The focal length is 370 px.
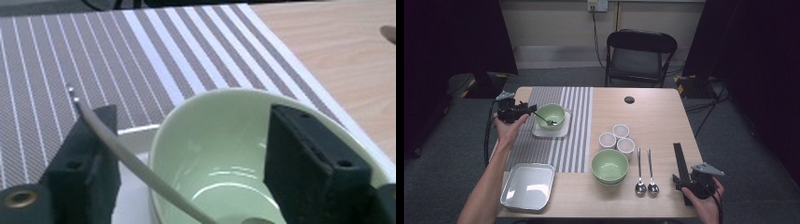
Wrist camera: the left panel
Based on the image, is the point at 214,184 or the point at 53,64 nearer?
the point at 214,184

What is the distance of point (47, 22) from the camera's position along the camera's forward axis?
0.31 meters

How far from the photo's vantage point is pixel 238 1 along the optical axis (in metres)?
0.98

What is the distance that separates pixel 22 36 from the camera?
291 millimetres

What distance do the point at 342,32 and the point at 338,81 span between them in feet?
0.33

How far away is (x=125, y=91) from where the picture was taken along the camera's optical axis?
27.9 centimetres

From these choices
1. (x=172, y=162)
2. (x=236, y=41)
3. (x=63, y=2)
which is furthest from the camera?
(x=63, y=2)

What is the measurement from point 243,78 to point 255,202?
131mm

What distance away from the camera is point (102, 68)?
29.0 centimetres

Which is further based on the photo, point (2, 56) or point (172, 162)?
point (2, 56)

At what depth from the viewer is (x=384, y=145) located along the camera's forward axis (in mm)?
316

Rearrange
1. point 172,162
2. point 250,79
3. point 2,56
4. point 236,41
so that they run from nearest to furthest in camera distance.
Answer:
point 172,162 < point 2,56 < point 250,79 < point 236,41

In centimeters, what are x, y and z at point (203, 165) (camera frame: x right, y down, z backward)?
(0.2, 3.1, -21.2)

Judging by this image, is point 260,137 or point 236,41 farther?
point 236,41

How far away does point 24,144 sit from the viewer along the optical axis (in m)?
0.22

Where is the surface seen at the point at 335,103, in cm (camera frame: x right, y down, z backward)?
(12.1, -0.7, -33.8)

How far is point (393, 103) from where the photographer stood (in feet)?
1.19

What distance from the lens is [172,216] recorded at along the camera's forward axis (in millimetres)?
216

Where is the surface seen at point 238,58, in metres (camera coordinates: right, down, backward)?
(0.037, -0.050, -0.348)

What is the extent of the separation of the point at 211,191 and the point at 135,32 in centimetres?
17.8

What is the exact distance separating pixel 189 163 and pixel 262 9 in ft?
0.91

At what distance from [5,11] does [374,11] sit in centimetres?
124.9

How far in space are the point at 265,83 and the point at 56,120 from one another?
18.2 cm
